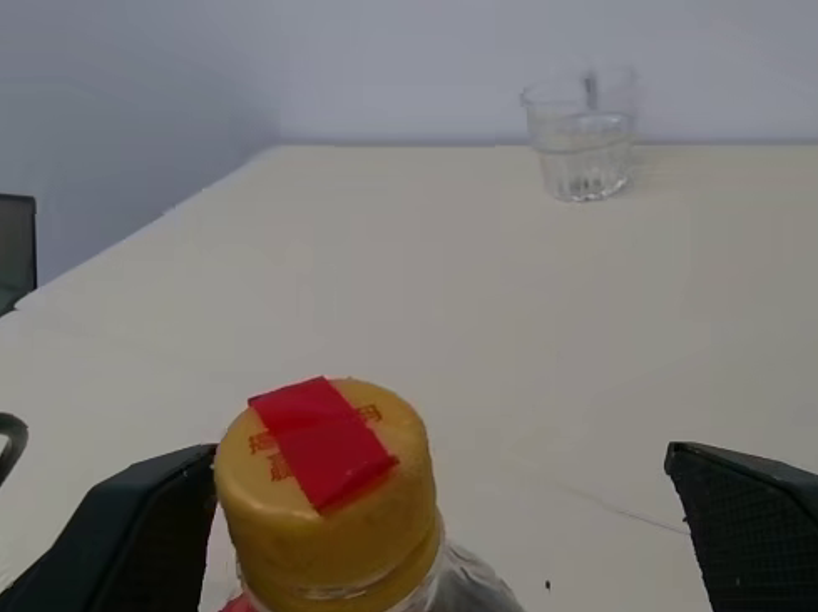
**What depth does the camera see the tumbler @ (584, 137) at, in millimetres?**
479

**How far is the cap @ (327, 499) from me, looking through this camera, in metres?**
0.075

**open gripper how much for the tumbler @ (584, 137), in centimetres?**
7.9

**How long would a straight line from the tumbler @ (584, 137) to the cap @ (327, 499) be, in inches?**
18.8

